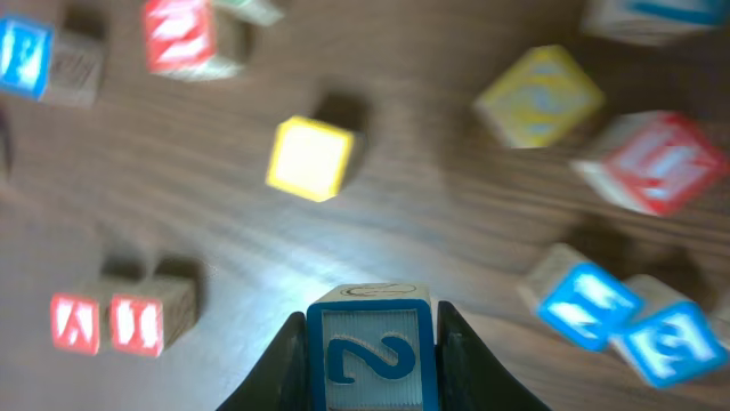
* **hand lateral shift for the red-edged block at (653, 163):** 11.3 cm right
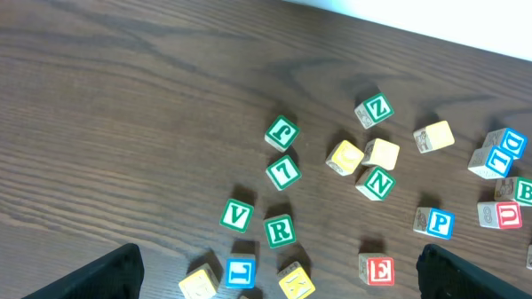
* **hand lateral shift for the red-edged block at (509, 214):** 27.7 cm right
